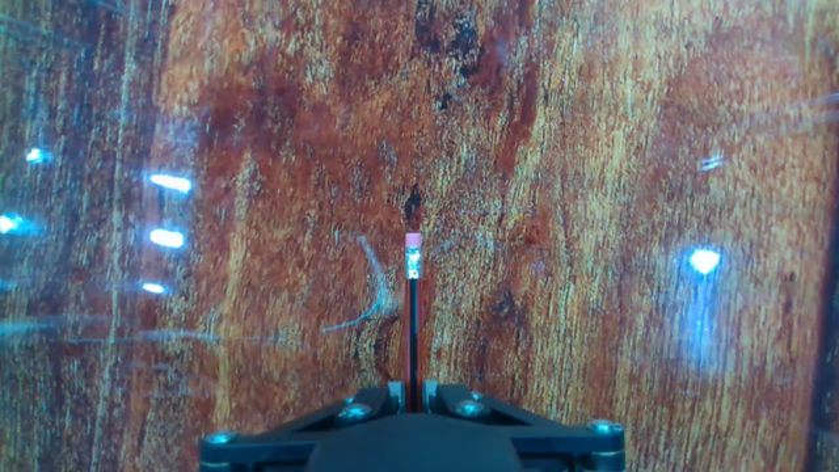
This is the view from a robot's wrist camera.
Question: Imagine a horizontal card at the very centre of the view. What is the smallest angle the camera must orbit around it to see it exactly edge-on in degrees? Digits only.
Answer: 85

